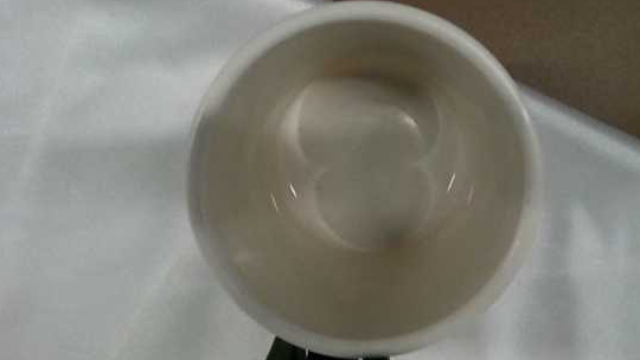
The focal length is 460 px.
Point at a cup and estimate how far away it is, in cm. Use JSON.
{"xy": [365, 166], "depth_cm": 18.2}
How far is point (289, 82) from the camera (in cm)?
16.5
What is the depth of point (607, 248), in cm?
20.6
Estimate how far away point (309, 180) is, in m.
0.182
